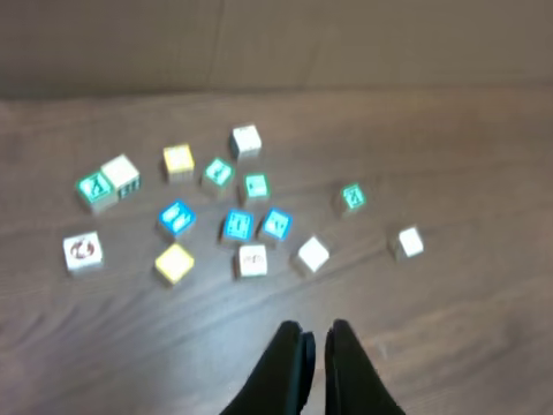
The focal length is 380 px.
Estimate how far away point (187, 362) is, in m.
0.394
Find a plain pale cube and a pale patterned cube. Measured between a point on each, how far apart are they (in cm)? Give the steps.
Plain pale cube: at (82, 248), depth ≈ 37.3 cm
Pale patterned cube: at (118, 168), depth ≈ 41.4 cm
Gap across the image ≈ 8.6 cm
Depth gap = 41.4 − 37.3 = 4.1 cm
Total distance = √(gap across the image² + depth gap²) = √(8.6² + 4.1²) = 9.5 cm
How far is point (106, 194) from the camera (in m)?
0.401
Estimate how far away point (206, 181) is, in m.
0.455
